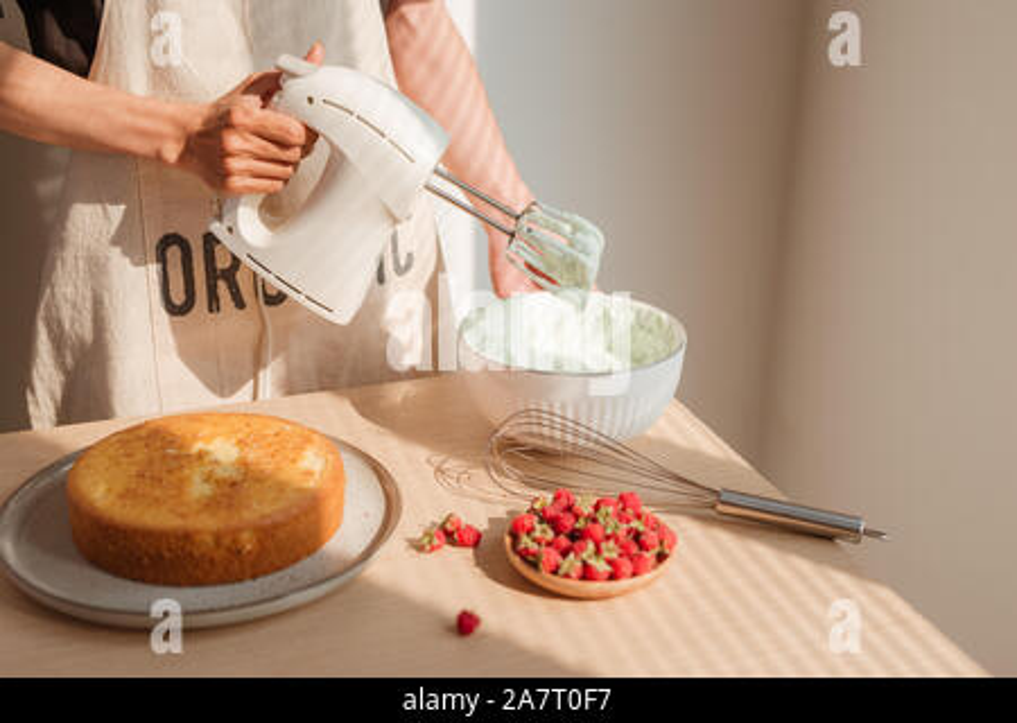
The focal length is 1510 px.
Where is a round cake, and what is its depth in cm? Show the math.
Position in the image: (206, 498)
Endpoints: (71, 511), (344, 486)
Size in the image = sqrt((344 - 71)^2 + (511 - 486)^2) = 274 px
Real size: about 19.0 cm
Depth = focal length * real size / size in the image = 1510 * 19.0 / 274 = 104.7 cm
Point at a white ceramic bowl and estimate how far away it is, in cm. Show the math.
Position in the image: (577, 389)
Endpoints: (466, 385), (676, 389)
Size in the image = sqrt((676 - 466)^2 + (389 - 385)^2) = 210 px
Real size: about 16.1 cm
Depth = focal length * real size / size in the image = 1510 * 16.1 / 210 = 115.8 cm
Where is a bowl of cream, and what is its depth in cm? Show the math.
Position in the image: (572, 358)
Endpoints: (459, 349), (681, 367)
Size in the image = sqrt((681 - 459)^2 + (367 - 349)^2) = 223 px
Real size: about 17.9 cm
Depth = focal length * real size / size in the image = 1510 * 17.9 / 223 = 121.2 cm
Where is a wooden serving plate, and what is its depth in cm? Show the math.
Position in the image: (581, 586)
Endpoints: (516, 570), (658, 577)
Size in the image = sqrt((658 - 516)^2 + (577 - 570)^2) = 142 px
Real size: about 9.6 cm
Depth = focal length * real size / size in the image = 1510 * 9.6 / 142 = 102.1 cm
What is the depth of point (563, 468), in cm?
119.2
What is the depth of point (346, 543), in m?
1.075
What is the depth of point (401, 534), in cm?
110.4
